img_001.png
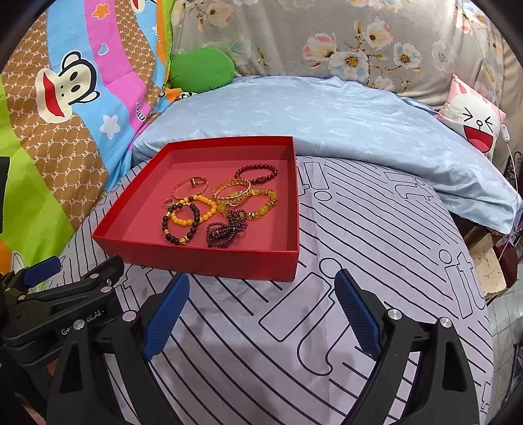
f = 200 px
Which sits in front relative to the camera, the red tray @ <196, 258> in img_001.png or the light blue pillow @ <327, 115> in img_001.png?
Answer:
the red tray
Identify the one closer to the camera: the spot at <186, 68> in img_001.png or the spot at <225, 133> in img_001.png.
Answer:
It looks like the spot at <225, 133> in img_001.png is nearer.
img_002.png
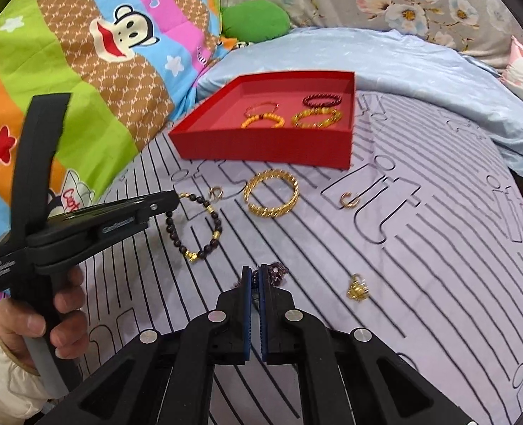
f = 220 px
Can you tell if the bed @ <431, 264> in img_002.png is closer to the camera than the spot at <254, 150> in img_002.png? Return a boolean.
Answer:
True
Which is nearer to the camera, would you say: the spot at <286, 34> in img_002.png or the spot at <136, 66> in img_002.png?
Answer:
Looks like the spot at <136, 66> in img_002.png.
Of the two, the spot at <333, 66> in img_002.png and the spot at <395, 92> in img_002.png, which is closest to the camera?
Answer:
The spot at <395, 92> in img_002.png sits closer.
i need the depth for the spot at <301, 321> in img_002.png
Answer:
Approximately 0.073 m.
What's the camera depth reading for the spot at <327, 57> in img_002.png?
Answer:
It's about 0.449 m away.
